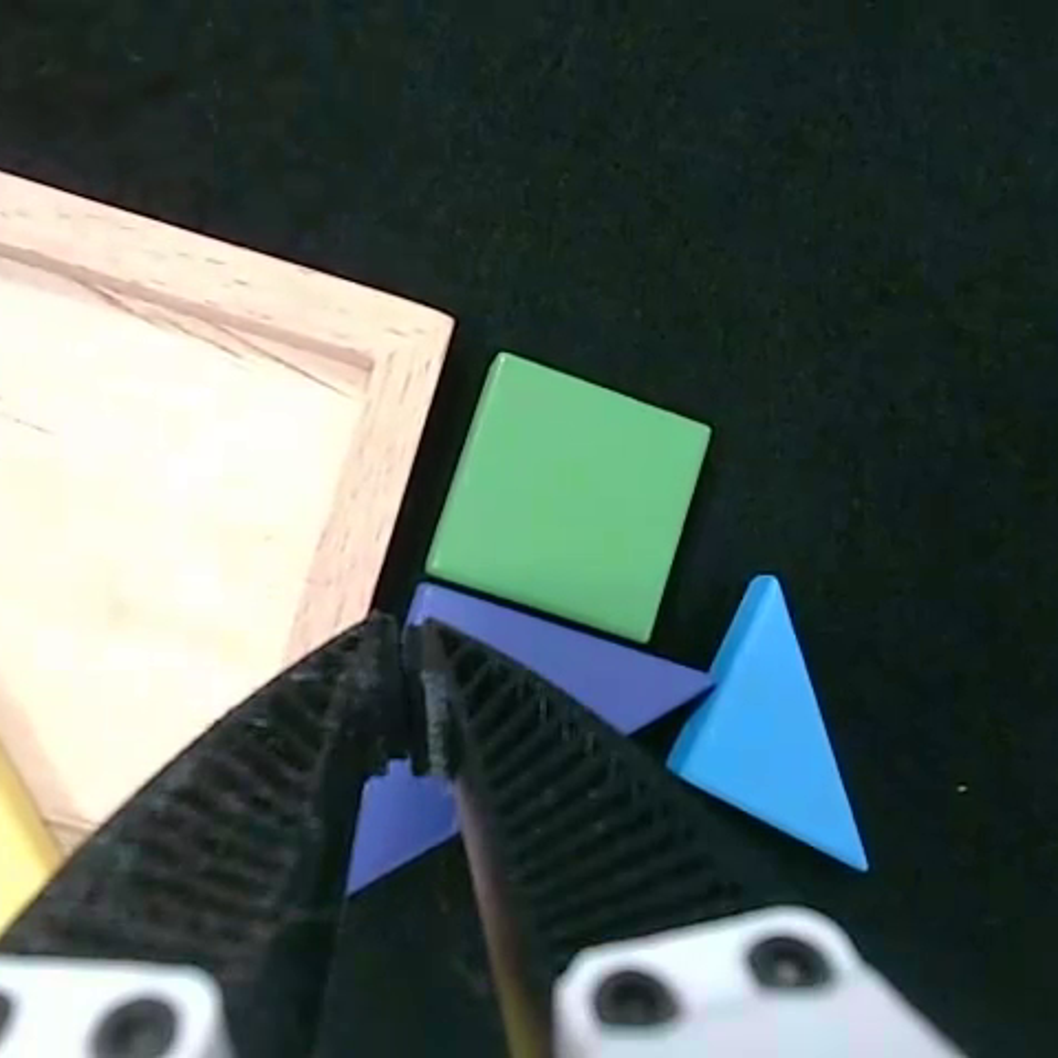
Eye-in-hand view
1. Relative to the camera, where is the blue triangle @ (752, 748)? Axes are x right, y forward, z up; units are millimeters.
(41, 153, -36)
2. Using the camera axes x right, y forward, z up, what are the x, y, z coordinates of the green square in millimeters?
(14, 151, 6)
